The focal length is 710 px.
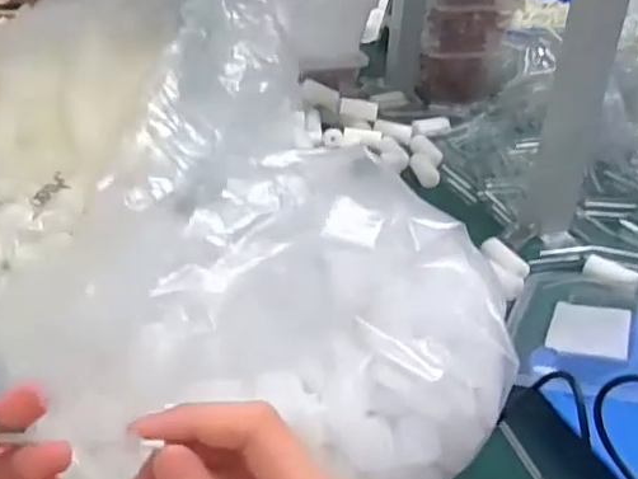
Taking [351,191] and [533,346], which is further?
[533,346]

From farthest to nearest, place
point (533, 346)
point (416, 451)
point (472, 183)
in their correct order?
point (472, 183) → point (533, 346) → point (416, 451)

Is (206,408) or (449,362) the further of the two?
(449,362)

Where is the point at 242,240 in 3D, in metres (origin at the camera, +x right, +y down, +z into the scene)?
(-0.030, 0.000, 0.285)

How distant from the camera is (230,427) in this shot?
0.778 feet

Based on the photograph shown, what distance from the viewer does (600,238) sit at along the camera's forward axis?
617 mm

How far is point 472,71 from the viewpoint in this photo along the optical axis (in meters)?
0.90

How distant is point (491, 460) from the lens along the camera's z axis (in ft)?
1.45

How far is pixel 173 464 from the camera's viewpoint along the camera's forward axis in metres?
0.23

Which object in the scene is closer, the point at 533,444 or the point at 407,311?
the point at 407,311

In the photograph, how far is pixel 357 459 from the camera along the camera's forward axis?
0.32 metres

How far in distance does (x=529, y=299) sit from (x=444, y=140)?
275 millimetres

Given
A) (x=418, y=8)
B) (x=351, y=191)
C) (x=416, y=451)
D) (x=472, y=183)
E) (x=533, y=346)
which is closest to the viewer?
(x=416, y=451)

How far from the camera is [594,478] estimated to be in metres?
0.40

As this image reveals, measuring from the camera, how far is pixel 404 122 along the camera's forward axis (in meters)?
0.78

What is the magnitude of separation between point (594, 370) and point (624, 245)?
7.73 inches

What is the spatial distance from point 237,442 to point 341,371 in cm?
10.5

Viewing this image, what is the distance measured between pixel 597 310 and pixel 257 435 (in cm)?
34.2

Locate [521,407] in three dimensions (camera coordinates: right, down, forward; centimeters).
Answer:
(12.4, 10.2, 44.0)

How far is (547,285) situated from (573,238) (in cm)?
9.5

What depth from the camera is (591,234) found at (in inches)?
24.52

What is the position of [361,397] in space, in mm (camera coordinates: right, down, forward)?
(19, 71, 328)

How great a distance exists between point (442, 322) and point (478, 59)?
0.62 meters
